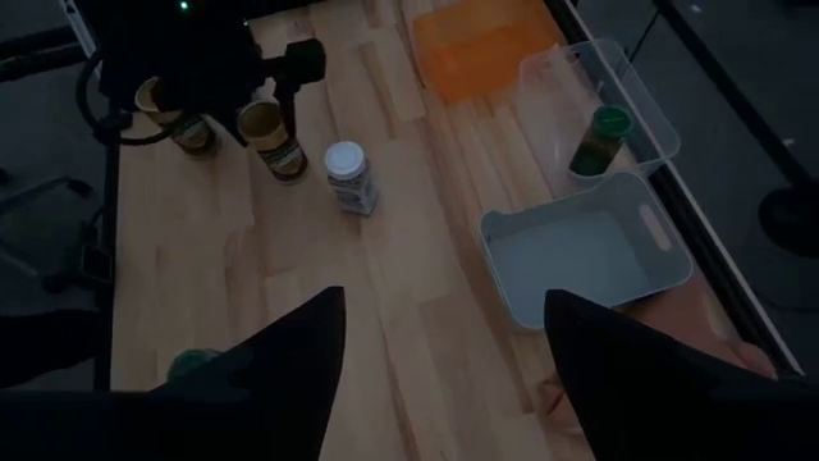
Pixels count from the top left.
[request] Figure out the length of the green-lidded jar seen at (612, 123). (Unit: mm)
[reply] 94mm
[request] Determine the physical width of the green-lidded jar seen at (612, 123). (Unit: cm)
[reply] 4.1cm
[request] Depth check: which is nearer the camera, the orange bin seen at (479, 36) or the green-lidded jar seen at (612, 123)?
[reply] the green-lidded jar
